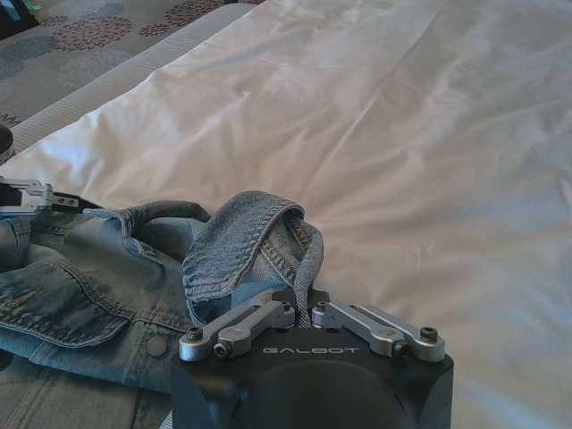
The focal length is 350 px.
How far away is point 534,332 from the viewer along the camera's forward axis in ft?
1.140

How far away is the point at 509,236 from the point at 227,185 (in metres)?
0.369

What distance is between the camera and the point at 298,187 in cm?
49.3

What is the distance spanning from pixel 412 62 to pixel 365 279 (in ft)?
1.613

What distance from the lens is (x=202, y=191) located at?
489 millimetres

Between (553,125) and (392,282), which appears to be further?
(553,125)

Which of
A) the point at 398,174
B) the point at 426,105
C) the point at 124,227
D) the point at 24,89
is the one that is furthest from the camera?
the point at 24,89

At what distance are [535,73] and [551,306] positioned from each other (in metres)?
0.508

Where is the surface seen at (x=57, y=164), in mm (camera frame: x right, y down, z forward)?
(-344, -79, 533)

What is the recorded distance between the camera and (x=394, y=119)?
0.567 meters

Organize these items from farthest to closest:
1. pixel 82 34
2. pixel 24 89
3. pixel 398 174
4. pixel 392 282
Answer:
pixel 82 34 > pixel 24 89 > pixel 398 174 > pixel 392 282

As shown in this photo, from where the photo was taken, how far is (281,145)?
53.7cm

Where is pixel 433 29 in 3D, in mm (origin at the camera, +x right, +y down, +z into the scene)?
(336, -414, 767)

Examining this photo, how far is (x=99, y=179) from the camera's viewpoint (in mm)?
520

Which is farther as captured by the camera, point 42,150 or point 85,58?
point 85,58

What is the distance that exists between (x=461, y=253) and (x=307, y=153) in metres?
0.249

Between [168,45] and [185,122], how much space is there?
78.9cm

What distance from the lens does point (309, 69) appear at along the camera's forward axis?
2.257 ft

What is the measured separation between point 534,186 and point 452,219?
0.133 m

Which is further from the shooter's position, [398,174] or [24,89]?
[24,89]

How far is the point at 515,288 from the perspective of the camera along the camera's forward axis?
1.236ft

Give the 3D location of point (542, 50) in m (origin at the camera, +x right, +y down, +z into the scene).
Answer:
(0.532, -0.339, 0.711)

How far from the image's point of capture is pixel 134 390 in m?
0.297
